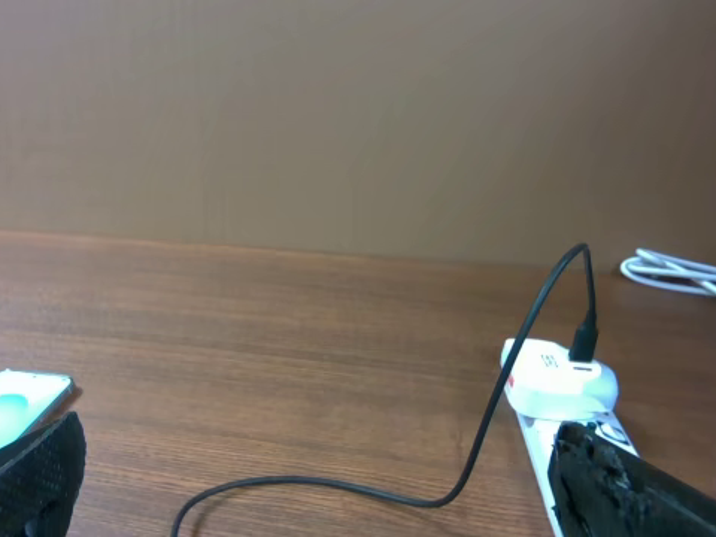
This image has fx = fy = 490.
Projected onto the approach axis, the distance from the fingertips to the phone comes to 0.217 m.
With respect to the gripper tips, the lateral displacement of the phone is 0.230 m to the left.
